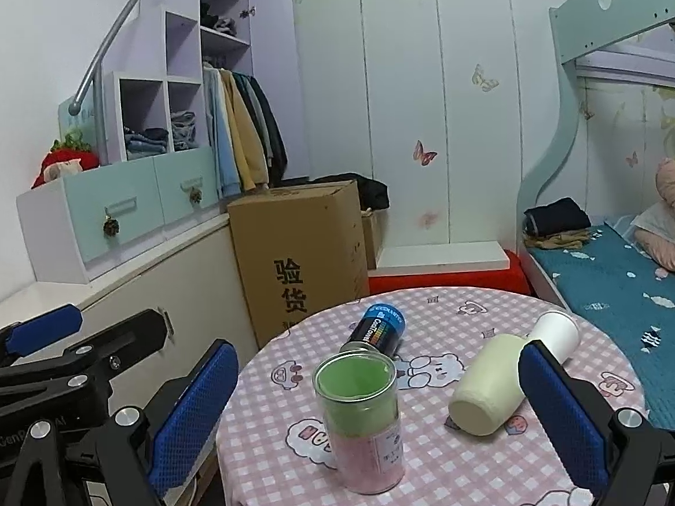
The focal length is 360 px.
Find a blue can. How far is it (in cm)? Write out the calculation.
Position in the image: (376, 329)
Opposite edges: (358, 324), (399, 342)
Apparent span = sqrt((399 - 358)**2 + (342 - 324)**2) = 45 px
Real span ~ 6.3 cm
Distance = focal length * real span / apparent span = 360 * 6.3 / 45 = 50.4 cm
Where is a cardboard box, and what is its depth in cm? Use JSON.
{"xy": [301, 260], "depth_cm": 127.6}
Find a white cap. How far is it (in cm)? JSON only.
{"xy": [557, 334], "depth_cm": 40.2}
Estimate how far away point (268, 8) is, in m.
1.555
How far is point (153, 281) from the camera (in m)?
0.877
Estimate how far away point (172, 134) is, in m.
1.144
